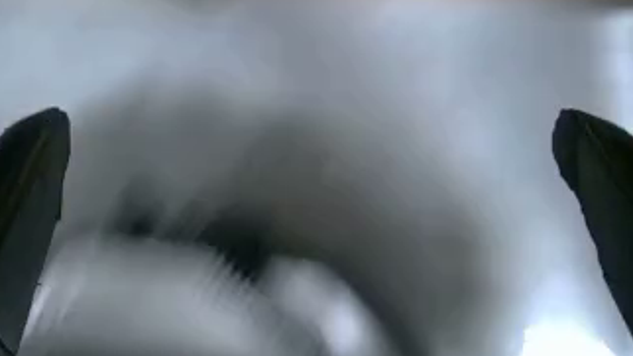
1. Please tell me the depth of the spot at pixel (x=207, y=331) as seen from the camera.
53.8 centimeters
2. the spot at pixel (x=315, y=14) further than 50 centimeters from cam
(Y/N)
Y
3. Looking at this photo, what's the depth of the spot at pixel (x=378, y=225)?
75.1 centimeters
